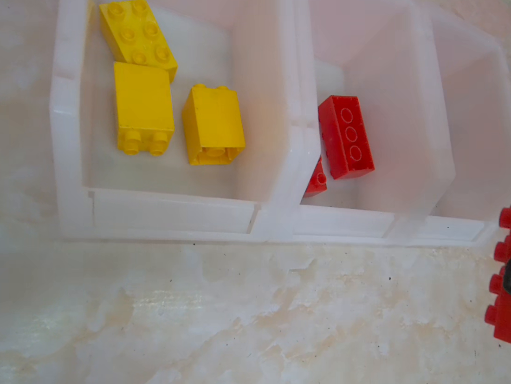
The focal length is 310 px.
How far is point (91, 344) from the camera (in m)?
0.183
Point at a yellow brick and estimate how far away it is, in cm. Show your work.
Pixel: (132, 33)
Opposite edges: (114, 53), (161, 31)
Span in the image = √((161 - 114)² + (53 - 31)²) = 52 px
Physical span ≈ 3.4 cm
Distance = focal length × physical span / span in the image = 310 × 3.4 / 52 = 20.3 cm
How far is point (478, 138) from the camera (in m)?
0.308
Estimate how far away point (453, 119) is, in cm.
33.1
